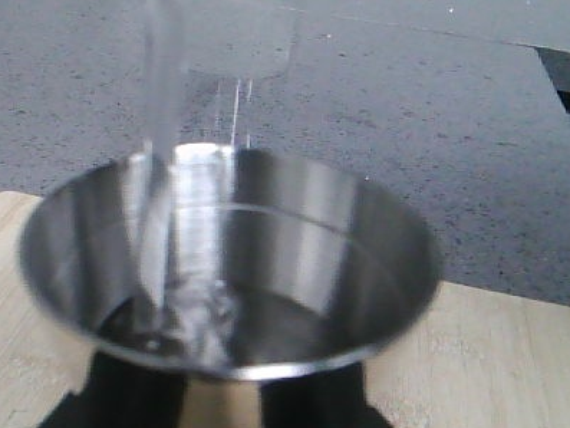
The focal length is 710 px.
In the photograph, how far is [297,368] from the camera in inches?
2.63

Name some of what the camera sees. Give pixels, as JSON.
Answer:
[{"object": "thin clear stream", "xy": [164, 55]}]

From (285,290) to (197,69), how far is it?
468mm

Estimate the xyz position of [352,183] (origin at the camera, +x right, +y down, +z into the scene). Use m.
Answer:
(0.009, -0.004, 0.099)

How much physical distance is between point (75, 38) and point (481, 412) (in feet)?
1.494

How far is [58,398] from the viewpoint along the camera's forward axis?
0.738ft

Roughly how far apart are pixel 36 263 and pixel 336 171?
0.042 m

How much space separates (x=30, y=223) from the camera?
0.274 feet

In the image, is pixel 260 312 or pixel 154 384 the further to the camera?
pixel 260 312

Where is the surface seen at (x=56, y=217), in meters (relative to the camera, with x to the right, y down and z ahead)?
(-0.029, 0.000, 0.088)

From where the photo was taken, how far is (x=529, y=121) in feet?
1.819

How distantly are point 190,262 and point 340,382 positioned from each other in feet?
0.115

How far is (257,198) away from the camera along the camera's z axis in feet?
0.343

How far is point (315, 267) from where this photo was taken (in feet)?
0.343

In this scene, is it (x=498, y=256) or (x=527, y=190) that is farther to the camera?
(x=527, y=190)

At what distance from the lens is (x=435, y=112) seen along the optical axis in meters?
0.544

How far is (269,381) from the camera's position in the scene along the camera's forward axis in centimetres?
6.5

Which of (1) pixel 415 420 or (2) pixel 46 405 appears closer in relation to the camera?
(2) pixel 46 405
